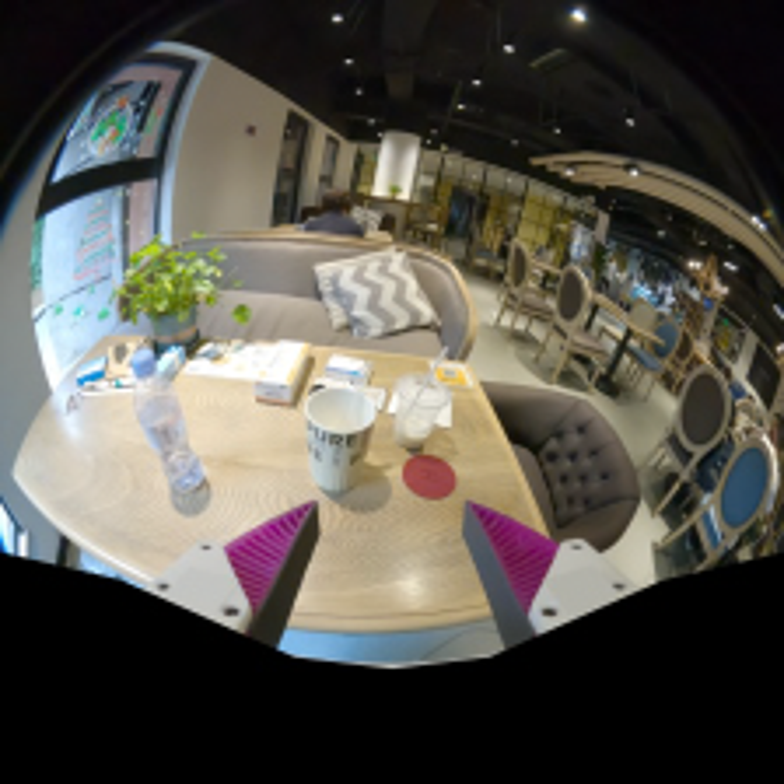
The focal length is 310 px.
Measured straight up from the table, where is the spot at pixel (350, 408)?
10.3 centimetres
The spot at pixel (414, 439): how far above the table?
2.2 centimetres
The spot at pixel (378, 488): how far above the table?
0.0 centimetres
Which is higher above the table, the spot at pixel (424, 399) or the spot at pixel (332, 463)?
the spot at pixel (424, 399)
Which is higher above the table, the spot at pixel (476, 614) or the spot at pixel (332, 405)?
the spot at pixel (332, 405)
